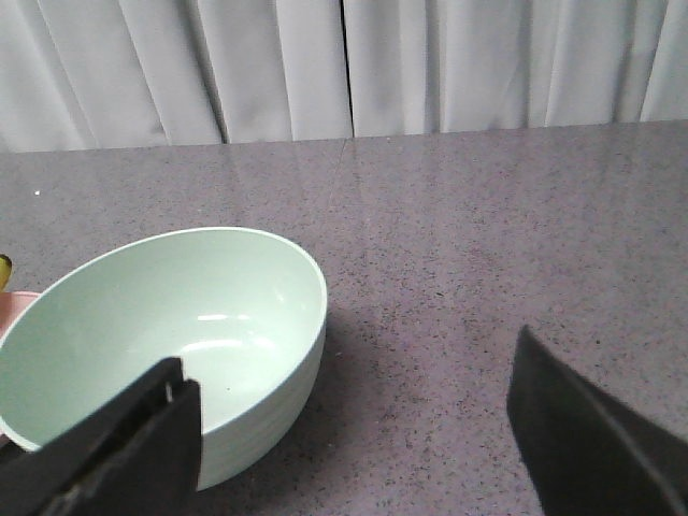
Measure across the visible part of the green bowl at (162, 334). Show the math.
True size: about 19.4 cm
Edges: (23, 312), (315, 380)
Size in the image = sqrt((315 - 23)^2 + (380 - 312)^2) = 300 px
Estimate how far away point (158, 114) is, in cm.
78.2
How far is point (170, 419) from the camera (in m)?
0.099
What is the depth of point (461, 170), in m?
0.659
